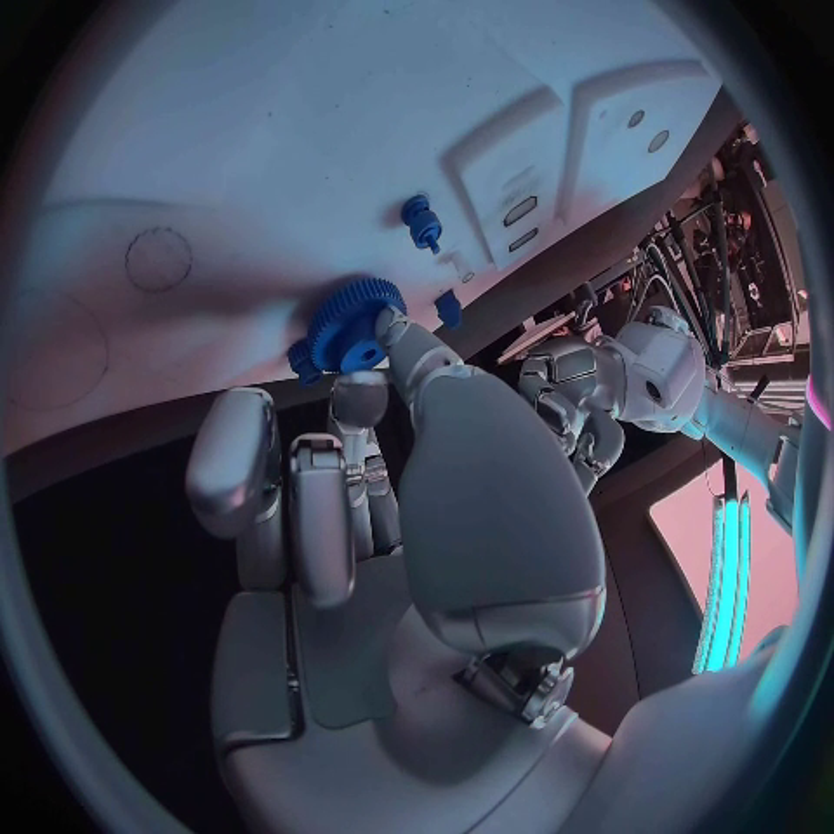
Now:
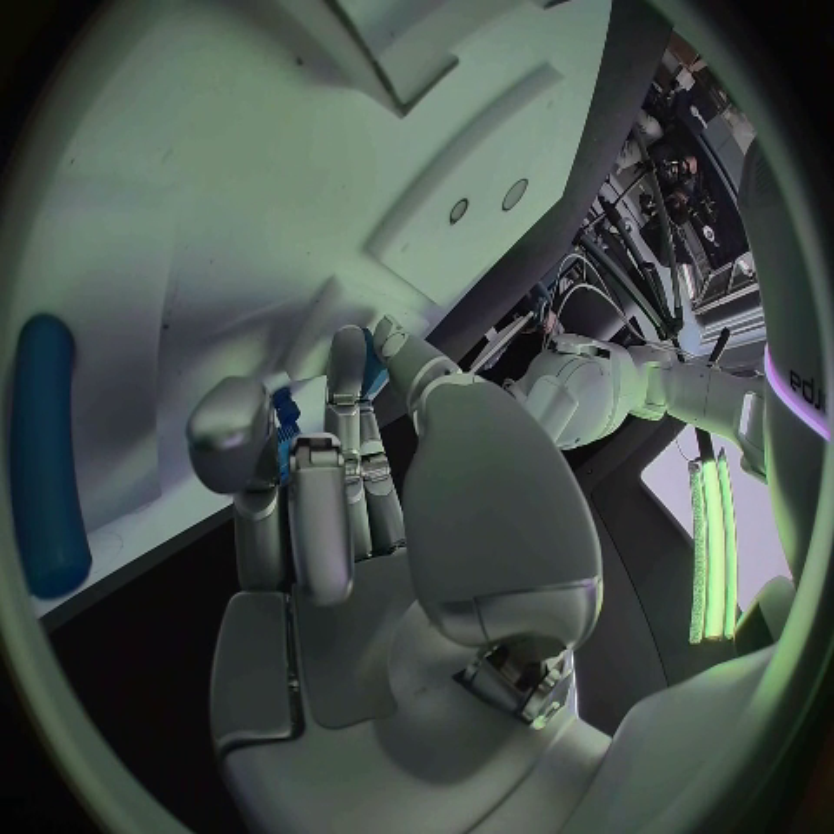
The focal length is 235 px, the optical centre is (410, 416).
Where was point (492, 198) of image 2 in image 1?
[649, 129]
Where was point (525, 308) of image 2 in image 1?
[567, 307]
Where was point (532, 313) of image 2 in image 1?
[574, 314]
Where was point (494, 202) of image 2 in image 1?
[648, 134]
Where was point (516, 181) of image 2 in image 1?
[664, 128]
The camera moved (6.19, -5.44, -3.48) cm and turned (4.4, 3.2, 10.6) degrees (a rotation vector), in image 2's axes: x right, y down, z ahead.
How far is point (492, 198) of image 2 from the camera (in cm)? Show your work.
In image 1: (649, 129)
Lens distortion: too large to triangulate
Depth ≈ 10.0 cm
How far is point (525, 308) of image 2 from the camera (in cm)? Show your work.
In image 1: (567, 307)
Lens distortion: too large to triangulate
Depth ≈ 132.1 cm
